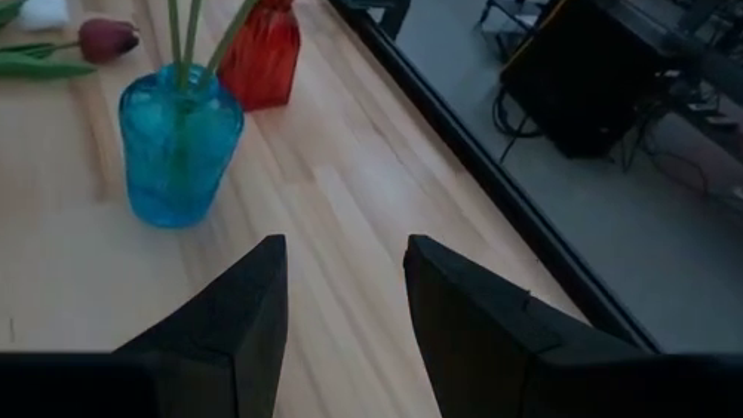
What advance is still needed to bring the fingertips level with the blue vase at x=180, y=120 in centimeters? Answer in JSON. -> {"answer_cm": 15.1}
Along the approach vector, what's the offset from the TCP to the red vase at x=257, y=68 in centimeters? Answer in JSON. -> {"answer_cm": 29.3}
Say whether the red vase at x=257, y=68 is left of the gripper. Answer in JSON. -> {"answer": true}
